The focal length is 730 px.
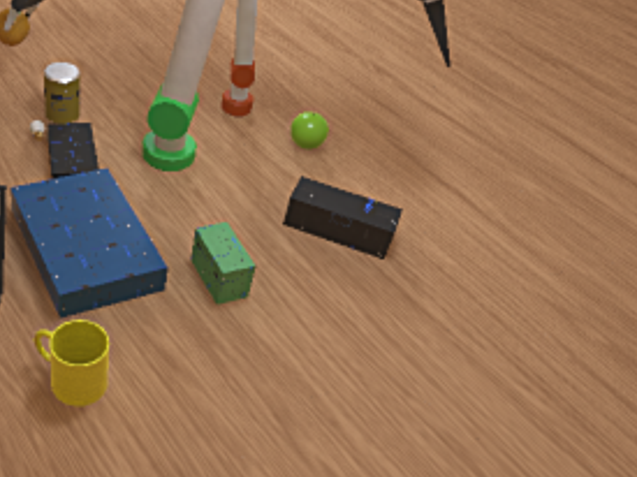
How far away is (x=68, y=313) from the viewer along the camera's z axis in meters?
1.117

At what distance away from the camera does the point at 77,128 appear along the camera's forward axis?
1.436 meters

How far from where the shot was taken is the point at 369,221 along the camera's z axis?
1362mm

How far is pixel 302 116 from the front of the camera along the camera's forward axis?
1575 millimetres

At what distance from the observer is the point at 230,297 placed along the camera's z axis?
48.12 inches

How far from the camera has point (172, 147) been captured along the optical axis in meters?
1.440

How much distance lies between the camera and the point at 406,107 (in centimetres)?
182.5

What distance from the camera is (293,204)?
1374 millimetres

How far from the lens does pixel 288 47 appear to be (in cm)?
193.7
